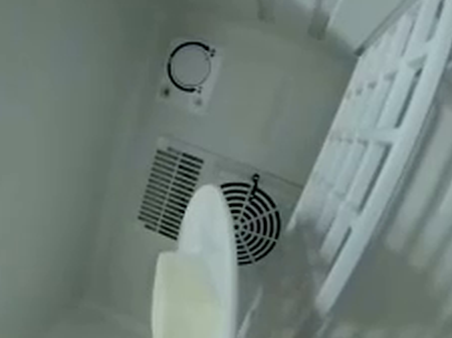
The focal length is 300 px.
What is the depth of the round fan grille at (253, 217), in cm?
26.8
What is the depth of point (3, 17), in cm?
12.0
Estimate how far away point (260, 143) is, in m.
0.251
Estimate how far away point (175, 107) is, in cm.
26.0
